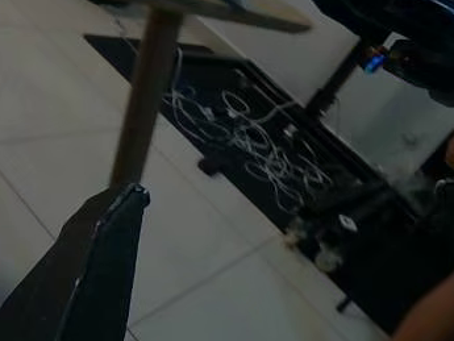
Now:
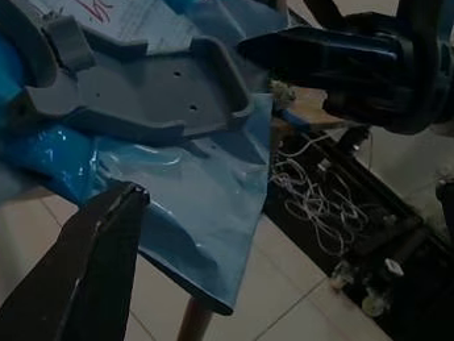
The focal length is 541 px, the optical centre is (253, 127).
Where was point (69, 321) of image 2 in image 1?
on the gripper
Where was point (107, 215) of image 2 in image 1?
on the gripper
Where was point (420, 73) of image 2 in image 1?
moved
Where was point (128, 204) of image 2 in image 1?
on the gripper
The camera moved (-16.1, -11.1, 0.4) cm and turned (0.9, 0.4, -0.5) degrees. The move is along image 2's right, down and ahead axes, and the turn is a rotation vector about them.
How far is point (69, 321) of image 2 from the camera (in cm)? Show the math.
In image 1: it moves with the camera, so can't triangulate
Depth by eye ≈ 6.9 cm
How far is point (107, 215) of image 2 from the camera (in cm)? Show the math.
In image 1: it moves with the camera, so can't triangulate
Depth by eye ≈ 8.9 cm
